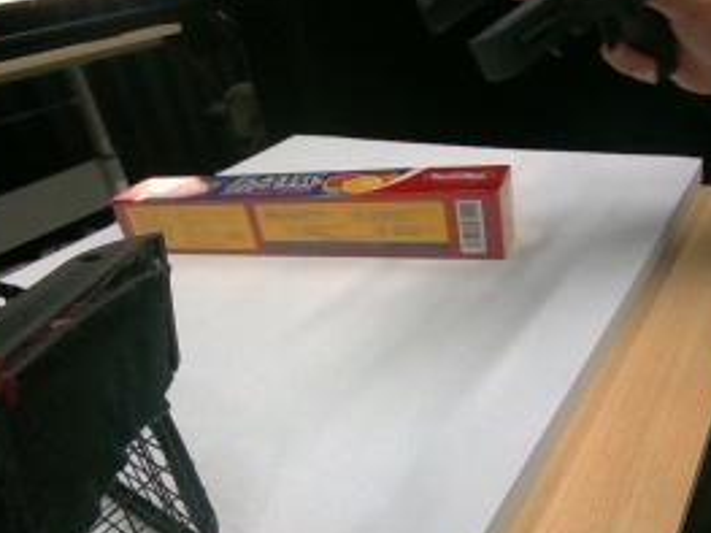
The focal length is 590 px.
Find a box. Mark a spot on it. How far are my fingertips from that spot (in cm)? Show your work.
Where the fingertips would meet: pixel (455, 277), depth ≈ 11.4 cm
Box: pixel (379, 212), depth ≈ 43.3 cm
Forward = object depth − fingertip depth = 43.3 − 11.4 = 31.9 cm
Right of the fingertips ≈ -2.9 cm
Down from the fingertips ≈ -2.7 cm
Total distance = √(forward² + right² + down²) = √(31.9² + (-2.9)² + (-2.7)²) = 32.1 cm
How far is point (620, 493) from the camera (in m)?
0.260
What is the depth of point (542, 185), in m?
0.526
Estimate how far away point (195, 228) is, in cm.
49.6
